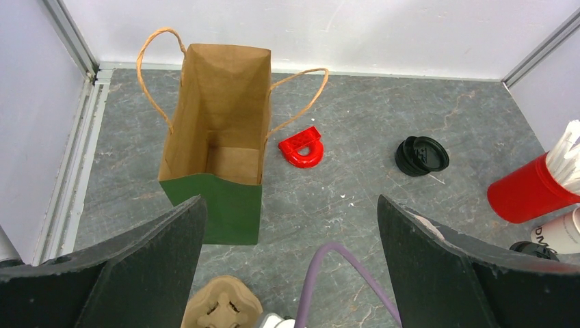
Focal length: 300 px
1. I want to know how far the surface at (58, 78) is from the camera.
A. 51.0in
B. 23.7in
B
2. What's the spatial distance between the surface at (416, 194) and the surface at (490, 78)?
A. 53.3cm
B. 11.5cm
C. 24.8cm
A
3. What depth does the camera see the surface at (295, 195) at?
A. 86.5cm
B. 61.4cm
B
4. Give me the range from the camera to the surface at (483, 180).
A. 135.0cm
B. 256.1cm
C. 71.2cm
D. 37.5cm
C
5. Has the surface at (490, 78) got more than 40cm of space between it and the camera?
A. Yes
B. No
A
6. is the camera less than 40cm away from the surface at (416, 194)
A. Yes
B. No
B
